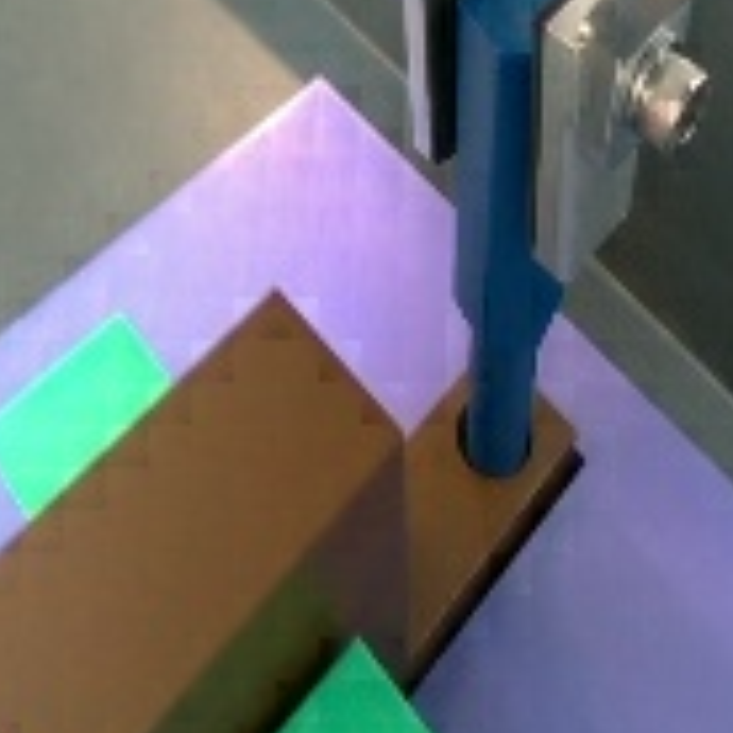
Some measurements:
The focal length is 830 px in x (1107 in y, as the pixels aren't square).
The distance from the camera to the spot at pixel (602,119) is 11 cm.
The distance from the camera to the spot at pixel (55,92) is 35 cm.
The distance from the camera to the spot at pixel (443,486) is 20 cm.
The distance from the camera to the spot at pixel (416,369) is 22 cm.
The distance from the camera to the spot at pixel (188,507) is 12 cm.
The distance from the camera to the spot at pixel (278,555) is 12 cm.
